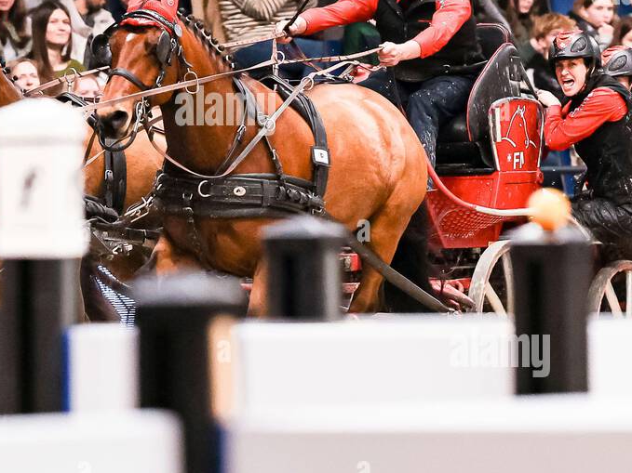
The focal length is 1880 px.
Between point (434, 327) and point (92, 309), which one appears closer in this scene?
point (434, 327)

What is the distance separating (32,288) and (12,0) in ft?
33.3

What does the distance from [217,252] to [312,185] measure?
49cm

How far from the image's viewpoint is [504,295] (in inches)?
326

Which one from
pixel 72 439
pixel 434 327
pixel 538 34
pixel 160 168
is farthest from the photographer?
pixel 538 34

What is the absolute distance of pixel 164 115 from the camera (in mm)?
7497

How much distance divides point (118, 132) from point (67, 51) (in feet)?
13.7

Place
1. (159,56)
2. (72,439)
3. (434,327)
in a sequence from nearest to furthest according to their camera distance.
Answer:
(72,439) < (434,327) < (159,56)

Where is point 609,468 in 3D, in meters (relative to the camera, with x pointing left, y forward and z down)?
(-0.24, 1.57, 0.19)

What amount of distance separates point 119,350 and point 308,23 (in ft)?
21.0

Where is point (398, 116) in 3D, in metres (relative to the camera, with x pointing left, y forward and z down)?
(-0.36, 8.22, -0.53)

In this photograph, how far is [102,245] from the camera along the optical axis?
27.1 feet

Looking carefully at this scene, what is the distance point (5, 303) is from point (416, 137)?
6.69 metres

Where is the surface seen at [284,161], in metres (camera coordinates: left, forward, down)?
(0.13, 7.68, -0.31)

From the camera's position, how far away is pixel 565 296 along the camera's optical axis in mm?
1669

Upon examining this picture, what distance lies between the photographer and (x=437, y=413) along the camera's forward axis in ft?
5.15

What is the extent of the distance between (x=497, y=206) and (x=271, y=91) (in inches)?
44.3

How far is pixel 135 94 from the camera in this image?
706 centimetres

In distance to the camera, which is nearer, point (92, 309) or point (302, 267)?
point (302, 267)

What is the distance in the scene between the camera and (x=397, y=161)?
316 inches

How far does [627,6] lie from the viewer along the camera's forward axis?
1382 centimetres

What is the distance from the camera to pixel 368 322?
69.0 inches
